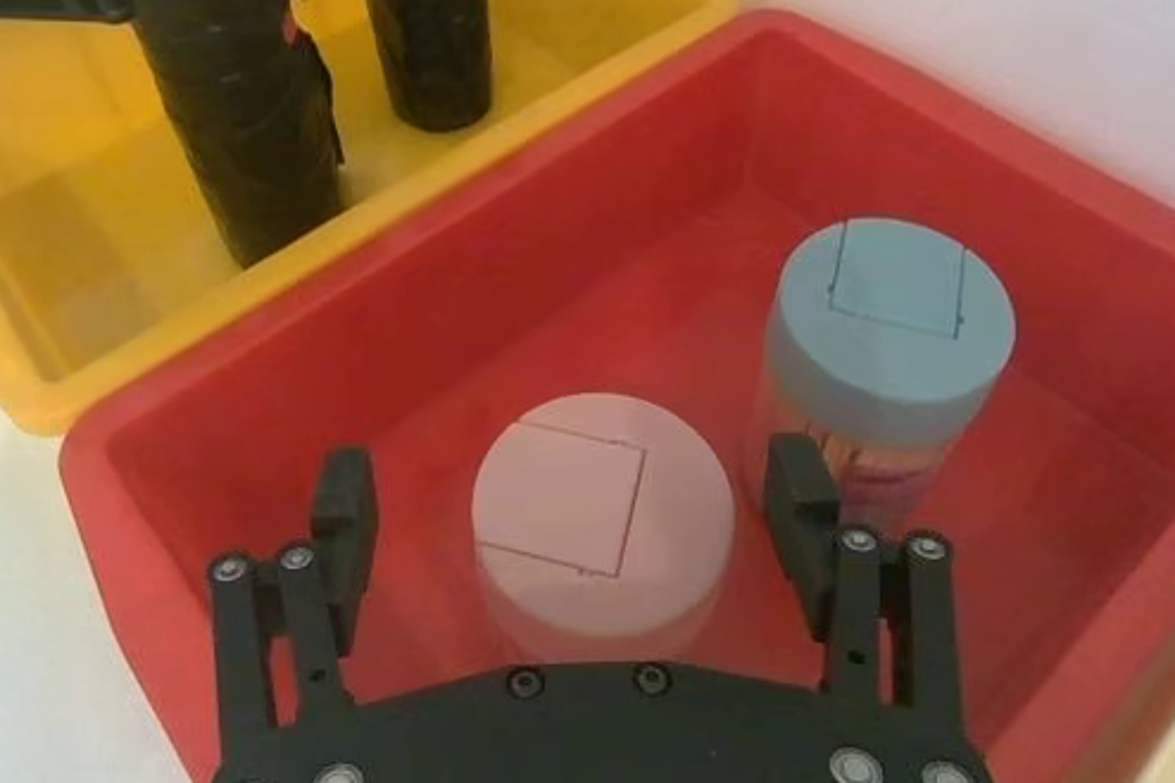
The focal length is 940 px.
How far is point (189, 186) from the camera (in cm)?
34.3
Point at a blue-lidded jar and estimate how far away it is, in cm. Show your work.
Location: (888, 317)
Endpoints: (767, 343), (986, 398)
Span in the image = √((986 − 767)² + (398 − 343)²) = 226 px
True span ≈ 4.4 cm
Distance = focal length × true span / span in the image = 940 × 4.4 / 226 = 18.3 cm
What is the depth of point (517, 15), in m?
0.381
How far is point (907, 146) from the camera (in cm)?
27.0
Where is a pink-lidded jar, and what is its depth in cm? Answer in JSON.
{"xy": [602, 505], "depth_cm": 17.1}
